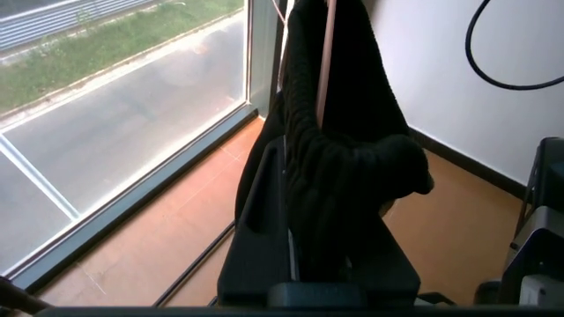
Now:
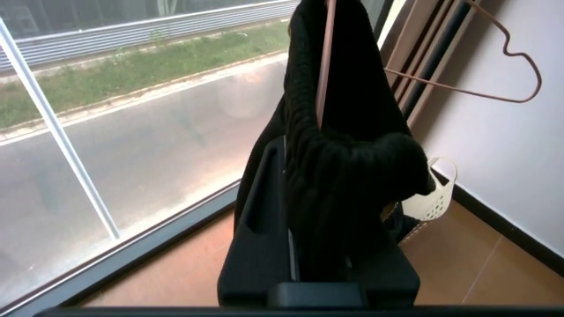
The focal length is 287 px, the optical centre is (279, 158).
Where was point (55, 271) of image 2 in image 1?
[23, 256]
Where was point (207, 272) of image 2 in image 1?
[174, 226]
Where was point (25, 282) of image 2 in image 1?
out of view
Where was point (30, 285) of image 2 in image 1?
out of view
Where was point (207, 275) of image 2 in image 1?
[174, 228]
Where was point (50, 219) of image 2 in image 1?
out of view
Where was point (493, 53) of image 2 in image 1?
out of view
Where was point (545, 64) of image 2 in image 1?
out of view
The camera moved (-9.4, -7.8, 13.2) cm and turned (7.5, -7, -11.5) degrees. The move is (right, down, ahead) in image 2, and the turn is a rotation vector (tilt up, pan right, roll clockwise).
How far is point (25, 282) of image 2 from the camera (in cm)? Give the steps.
Match in image 1: out of view, so can't triangulate
Estimated depth ~ 93.7 cm
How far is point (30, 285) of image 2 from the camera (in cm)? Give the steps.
Match in image 1: out of view, so can't triangulate
Estimated depth ~ 95.4 cm
